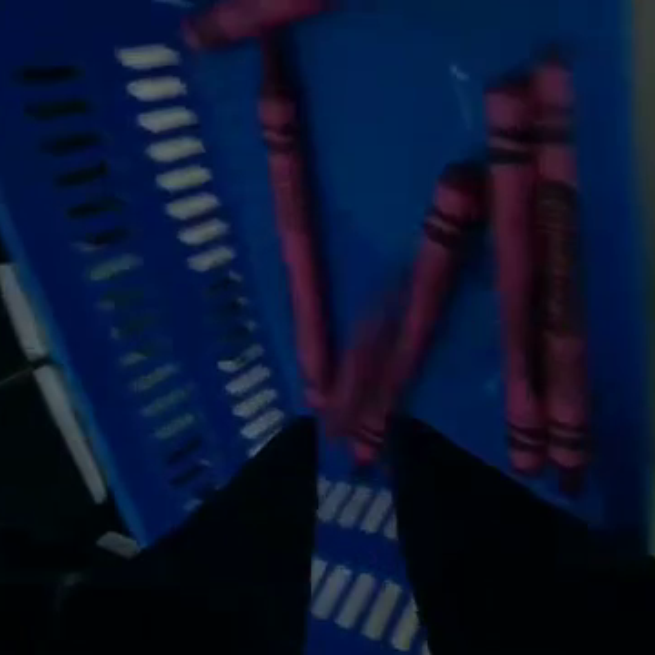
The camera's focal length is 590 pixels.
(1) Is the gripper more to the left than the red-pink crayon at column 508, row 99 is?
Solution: Yep.
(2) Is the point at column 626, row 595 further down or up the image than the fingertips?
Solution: Down.
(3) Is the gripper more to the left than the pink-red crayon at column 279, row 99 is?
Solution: Nope.
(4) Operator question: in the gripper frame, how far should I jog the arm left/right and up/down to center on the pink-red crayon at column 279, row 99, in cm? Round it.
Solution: 2 cm left and 6 cm up.
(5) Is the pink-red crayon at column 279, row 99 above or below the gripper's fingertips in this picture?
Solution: Above.
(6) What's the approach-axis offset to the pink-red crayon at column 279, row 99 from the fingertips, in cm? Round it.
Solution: 4 cm.
